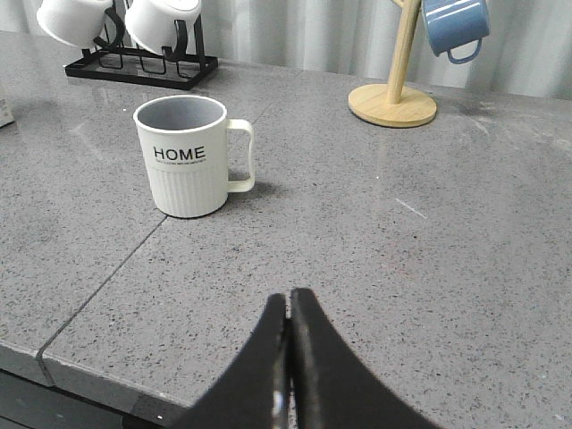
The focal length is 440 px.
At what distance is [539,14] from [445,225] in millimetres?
462

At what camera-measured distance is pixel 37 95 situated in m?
0.67

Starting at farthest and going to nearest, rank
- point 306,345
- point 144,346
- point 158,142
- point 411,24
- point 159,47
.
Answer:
point 159,47 → point 411,24 → point 158,142 → point 144,346 → point 306,345

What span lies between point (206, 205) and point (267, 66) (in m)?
0.44

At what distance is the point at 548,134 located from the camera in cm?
59.4

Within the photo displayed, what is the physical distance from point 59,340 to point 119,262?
0.08 m

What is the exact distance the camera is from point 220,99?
2.198 ft

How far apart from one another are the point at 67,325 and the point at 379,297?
0.24 meters

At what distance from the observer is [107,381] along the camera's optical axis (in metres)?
0.30

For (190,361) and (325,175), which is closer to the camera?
(190,361)

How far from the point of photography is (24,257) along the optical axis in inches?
15.11

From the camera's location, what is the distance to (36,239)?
1.328 ft

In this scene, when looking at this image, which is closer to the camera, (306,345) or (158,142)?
(306,345)

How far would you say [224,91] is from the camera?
0.70 metres

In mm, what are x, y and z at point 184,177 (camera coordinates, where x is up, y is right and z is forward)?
(24, -90, 401)

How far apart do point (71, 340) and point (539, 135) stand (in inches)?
23.37

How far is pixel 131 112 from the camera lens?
626 mm

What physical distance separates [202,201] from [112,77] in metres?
0.41

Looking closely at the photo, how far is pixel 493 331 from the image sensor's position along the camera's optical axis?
13.00 inches

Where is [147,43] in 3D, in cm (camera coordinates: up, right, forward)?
(23.7, -19.9, 65.2)

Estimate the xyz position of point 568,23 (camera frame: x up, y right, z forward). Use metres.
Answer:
(0.274, 0.433, 0.670)

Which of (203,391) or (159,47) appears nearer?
(203,391)

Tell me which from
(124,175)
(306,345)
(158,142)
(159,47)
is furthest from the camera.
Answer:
(159,47)
